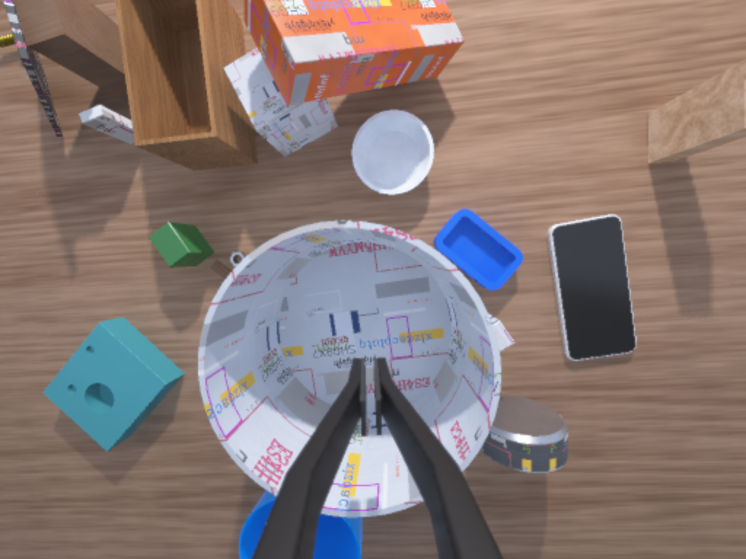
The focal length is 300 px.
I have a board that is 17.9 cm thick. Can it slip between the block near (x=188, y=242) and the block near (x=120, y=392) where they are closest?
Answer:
Nope
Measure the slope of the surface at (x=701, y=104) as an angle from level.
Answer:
About 90°
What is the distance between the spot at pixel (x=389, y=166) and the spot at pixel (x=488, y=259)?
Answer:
About 14.8 cm
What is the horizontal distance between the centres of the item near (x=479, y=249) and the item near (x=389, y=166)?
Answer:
About 13.5 cm
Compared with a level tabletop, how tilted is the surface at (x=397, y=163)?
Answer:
About 0°
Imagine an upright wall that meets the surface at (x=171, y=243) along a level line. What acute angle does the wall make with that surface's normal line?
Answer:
About 1°
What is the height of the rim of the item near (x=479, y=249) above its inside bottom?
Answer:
About 1.2 cm
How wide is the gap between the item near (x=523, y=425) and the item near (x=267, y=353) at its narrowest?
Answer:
About 3.7 cm
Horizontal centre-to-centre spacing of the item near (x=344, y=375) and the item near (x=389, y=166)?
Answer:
About 19.3 cm
